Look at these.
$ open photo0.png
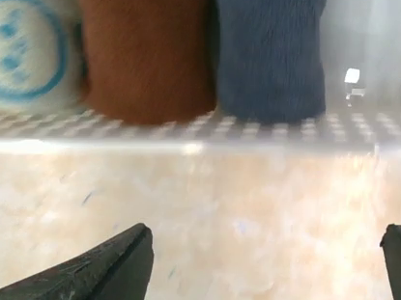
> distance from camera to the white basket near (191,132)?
Roughly 20.8 cm
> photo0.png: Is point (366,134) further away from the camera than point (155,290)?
No
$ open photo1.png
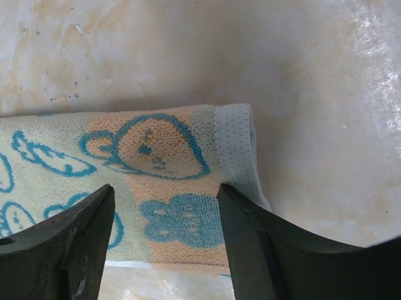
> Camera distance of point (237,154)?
Roughly 12.5 cm
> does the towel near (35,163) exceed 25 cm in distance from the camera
No
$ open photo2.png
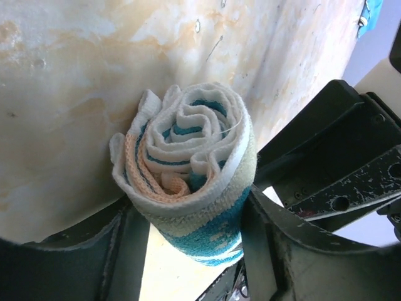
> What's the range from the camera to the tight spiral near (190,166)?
Roughly 10.0 cm
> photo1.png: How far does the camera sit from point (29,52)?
Roughly 16.1 cm
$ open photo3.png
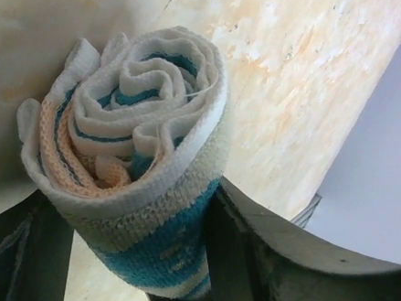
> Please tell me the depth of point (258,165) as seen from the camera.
Roughly 35.4 cm
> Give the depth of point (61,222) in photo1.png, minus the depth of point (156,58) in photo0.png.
-12.5 cm
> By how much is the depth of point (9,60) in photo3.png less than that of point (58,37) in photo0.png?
12.5 cm
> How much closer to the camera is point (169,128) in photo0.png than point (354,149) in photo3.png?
55.3 cm
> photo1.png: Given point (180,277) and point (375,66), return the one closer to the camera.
Point (375,66)
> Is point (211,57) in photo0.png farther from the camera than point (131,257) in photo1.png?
Yes
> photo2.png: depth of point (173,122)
Roughly 11.5 cm
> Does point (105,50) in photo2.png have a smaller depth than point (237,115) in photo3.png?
Yes
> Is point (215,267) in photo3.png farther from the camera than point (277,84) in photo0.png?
No
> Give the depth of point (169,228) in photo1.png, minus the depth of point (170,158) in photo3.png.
7.6 cm
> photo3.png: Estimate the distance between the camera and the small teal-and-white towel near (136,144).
Roughly 10.0 cm
